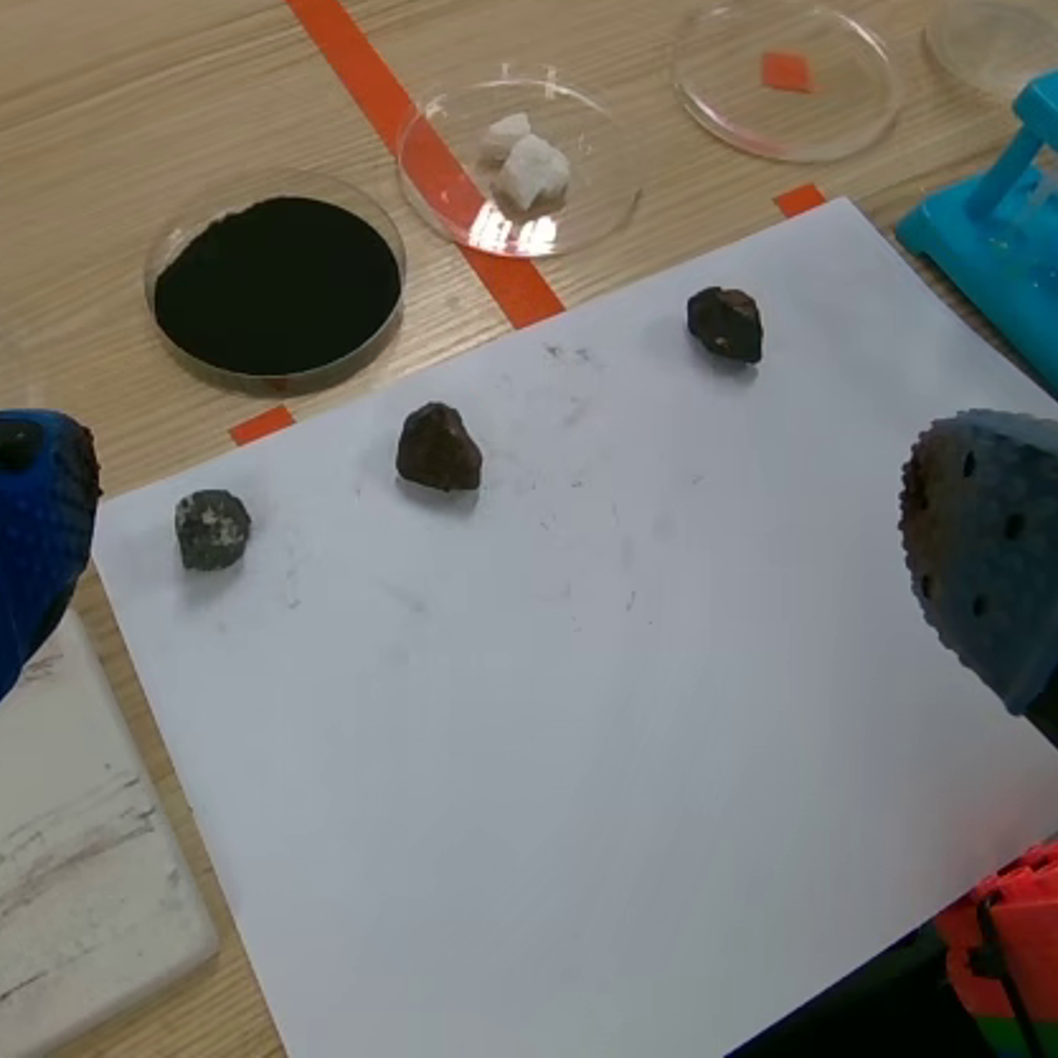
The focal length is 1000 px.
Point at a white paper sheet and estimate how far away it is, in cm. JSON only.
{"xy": [612, 678], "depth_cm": 28.5}
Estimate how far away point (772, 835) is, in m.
0.265
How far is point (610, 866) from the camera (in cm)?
26.1
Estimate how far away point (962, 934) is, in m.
0.252
